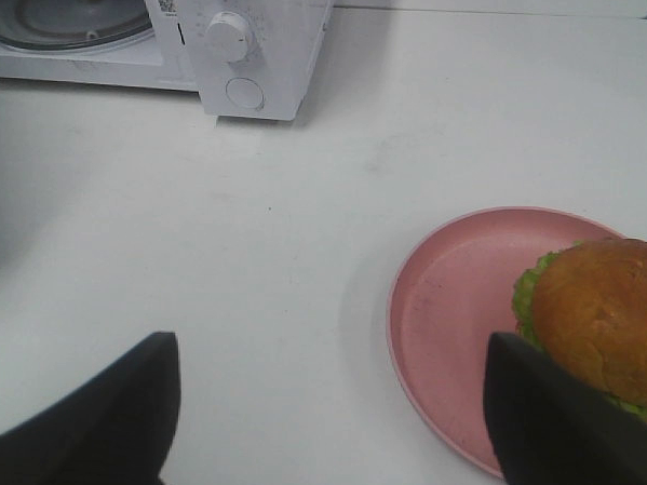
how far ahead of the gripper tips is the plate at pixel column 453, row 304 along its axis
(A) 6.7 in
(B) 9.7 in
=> B
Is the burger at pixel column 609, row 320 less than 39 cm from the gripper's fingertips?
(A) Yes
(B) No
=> A
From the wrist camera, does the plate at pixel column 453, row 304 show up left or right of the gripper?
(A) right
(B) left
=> A
